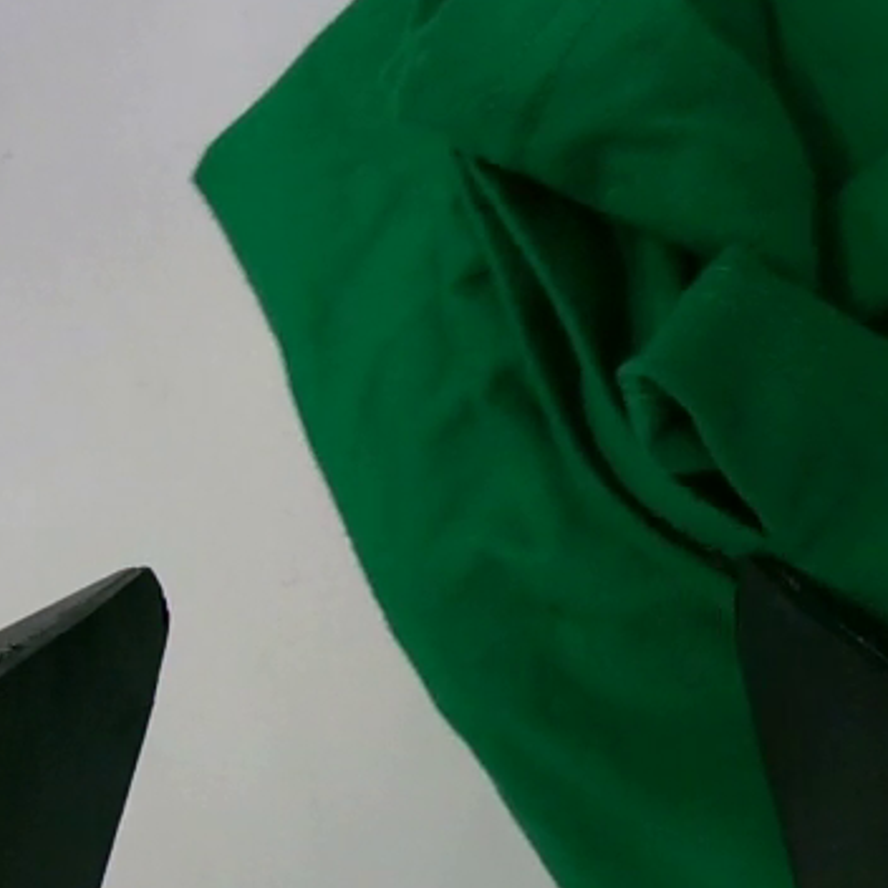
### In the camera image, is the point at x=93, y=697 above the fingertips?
no

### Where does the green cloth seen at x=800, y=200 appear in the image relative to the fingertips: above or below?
above

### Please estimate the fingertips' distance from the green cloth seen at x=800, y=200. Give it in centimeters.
7.5 cm

